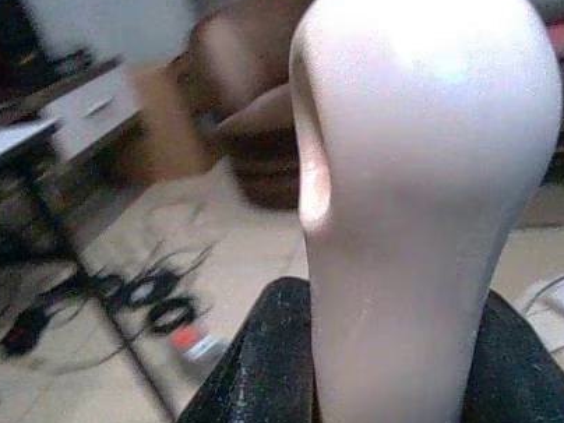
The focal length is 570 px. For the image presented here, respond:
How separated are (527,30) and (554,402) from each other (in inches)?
1.65

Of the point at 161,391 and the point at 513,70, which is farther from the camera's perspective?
the point at 161,391

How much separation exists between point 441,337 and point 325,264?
1.5 cm

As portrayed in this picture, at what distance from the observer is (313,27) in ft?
0.214

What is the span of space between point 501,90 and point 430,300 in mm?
23

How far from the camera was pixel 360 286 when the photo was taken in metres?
0.060

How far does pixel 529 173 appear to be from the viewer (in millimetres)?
60

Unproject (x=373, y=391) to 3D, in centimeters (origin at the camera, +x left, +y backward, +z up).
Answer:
(-1.0, -6.3, -2.1)

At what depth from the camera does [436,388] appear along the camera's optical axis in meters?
0.063

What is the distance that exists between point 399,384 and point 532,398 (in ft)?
0.051

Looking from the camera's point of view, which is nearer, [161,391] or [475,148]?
[475,148]

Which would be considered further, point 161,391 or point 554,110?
point 161,391

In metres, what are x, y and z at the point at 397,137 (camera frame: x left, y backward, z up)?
(-0.012, -0.058, 0.007)

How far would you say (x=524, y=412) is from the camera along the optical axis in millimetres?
61

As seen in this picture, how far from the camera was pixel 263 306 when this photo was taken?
0.075m

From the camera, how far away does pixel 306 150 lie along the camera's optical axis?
6.5 cm

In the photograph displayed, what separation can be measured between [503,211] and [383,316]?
0.056 feet

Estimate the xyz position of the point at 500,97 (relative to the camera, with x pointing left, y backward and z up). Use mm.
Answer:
(-23, -58, 12)

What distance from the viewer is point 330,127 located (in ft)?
0.200

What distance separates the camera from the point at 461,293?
0.198 ft
